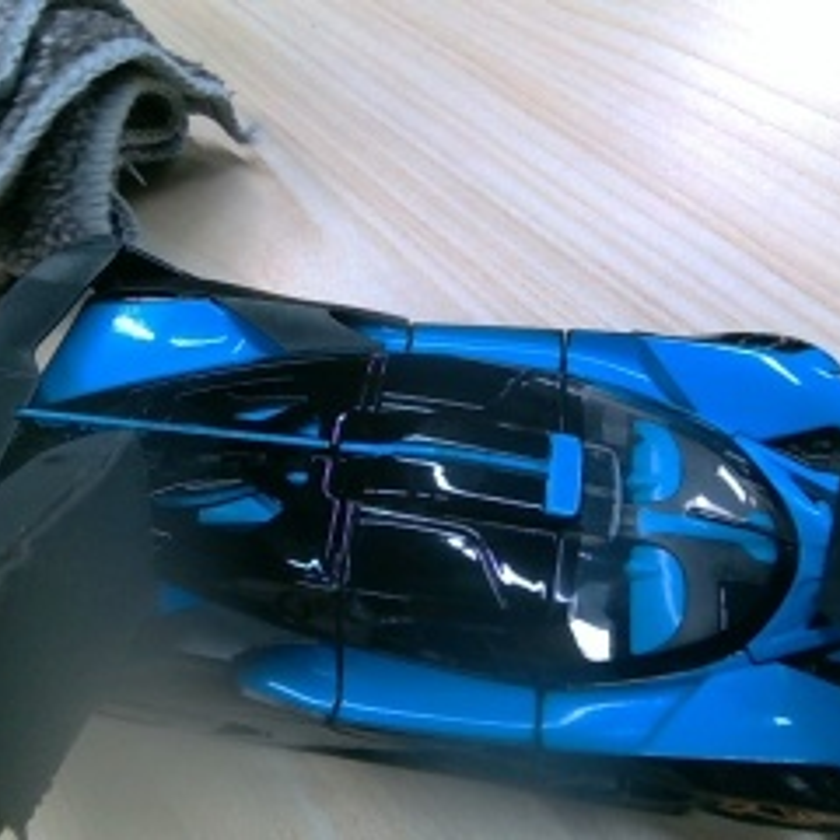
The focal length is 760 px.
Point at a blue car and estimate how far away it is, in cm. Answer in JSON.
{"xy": [495, 516], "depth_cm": 9.4}
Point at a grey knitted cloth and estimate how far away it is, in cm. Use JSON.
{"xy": [19, 96], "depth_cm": 13.8}
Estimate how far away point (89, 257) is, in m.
0.12
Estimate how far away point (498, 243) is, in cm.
16.4
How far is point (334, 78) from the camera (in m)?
0.20
